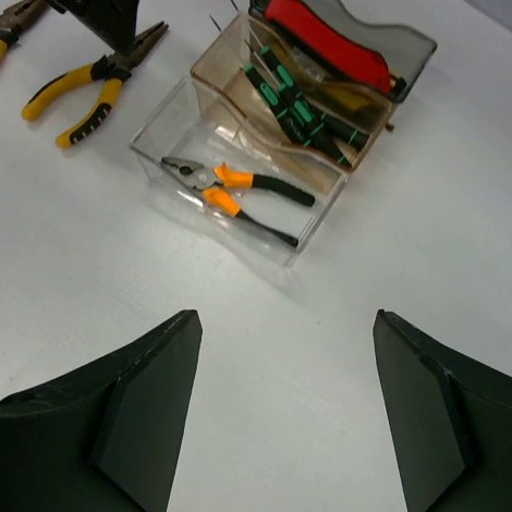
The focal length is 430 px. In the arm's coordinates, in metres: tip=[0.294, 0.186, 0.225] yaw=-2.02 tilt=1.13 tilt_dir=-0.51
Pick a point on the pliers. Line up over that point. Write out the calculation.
Pliers: pixel (1, 32)
Spot straight below the gripper: (252, 355)
Offset right in the image ≈ -0.241 m
Offset up in the image ≈ 0.290 m
Image right, in the arm's axes = (cos(yaw), sin(yaw)) = (cos(-2.02), sin(-2.02)) = (-0.434, -0.901)
Image up, in the arm's axes = (-sin(yaw), cos(yaw)) = (0.901, -0.434)
Move = offset right · image right + offset up · image up = -0.241 · (-0.434, -0.901) + 0.290 · (0.901, -0.434) = (0.366, 0.091) m
Goal = tip + move = (0.294, 0.186) + (0.366, 0.091) = (0.660, 0.277) m
Length of the move = √(0.366² + 0.091²) = 0.377 m
Lined up to begin with (within 0.02 m)? 0.377 ≥ 0.02, so no
